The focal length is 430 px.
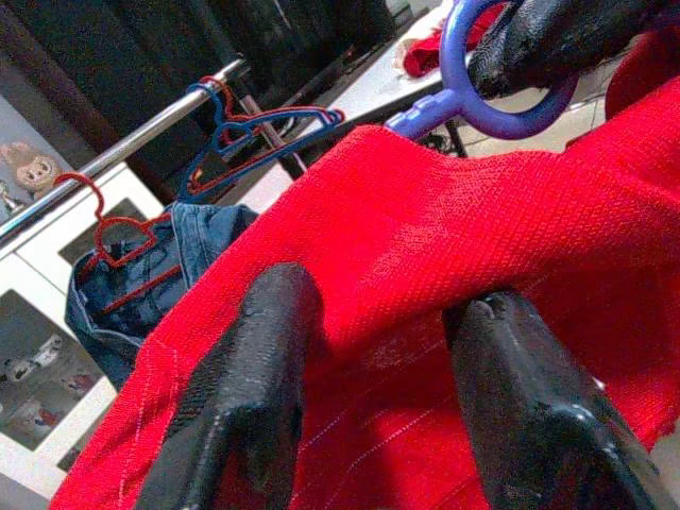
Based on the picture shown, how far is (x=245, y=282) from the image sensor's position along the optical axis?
108 mm

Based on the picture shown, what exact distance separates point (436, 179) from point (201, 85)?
2.162 ft

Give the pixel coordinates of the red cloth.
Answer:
(425, 223)

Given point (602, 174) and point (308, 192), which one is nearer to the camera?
point (602, 174)

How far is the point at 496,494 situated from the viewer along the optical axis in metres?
0.067

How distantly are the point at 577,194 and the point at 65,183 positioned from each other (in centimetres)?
60.3

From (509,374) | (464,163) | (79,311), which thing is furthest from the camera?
(79,311)

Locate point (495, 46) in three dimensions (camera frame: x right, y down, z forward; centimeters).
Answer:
(3.9, -5.2, 10.8)

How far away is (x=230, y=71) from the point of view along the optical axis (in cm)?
68.8

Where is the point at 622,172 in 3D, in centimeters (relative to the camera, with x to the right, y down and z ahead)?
(5.1, -1.5, 7.8)

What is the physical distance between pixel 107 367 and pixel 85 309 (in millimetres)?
106

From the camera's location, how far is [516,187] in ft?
0.258

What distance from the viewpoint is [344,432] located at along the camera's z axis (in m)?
0.115

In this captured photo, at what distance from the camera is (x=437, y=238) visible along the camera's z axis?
0.086m

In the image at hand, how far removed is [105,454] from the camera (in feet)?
0.348

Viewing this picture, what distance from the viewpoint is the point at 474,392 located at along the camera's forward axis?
0.246 feet

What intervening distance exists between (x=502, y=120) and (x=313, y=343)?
0.249 ft

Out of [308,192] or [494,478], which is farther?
[308,192]
